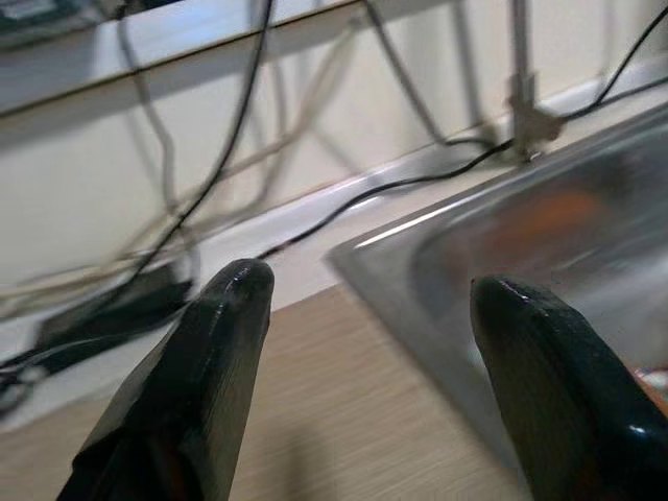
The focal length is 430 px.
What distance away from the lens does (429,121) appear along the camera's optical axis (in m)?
0.479

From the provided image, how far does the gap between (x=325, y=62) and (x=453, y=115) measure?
0.549ft

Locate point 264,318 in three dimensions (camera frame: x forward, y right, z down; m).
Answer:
(0.102, -0.018, 0.016)

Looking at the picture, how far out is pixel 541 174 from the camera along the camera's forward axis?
1.421 ft

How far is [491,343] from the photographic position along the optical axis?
9.3cm

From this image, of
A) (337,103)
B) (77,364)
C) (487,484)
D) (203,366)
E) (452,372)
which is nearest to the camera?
(203,366)

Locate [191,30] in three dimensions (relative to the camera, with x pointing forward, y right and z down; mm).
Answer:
(340, -120, -180)

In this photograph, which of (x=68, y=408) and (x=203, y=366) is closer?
(x=203, y=366)

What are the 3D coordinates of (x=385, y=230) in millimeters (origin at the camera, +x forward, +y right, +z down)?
(409, 46, -21)

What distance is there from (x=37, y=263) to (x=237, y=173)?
20.2 cm

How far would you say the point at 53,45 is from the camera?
0.315m

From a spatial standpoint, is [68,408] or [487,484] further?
[68,408]

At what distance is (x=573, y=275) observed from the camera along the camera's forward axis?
0.483 m

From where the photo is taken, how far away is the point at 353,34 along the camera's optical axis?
0.413 metres

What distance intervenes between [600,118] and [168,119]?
487 millimetres

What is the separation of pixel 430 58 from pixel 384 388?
0.362 m

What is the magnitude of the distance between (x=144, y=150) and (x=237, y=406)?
0.363 m

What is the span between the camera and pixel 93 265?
0.392 m

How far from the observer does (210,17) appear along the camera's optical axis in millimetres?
340

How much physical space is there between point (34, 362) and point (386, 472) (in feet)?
1.062

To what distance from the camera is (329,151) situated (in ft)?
1.480

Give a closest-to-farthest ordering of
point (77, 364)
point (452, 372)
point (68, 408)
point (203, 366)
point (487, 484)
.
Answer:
point (203, 366) → point (487, 484) → point (452, 372) → point (68, 408) → point (77, 364)
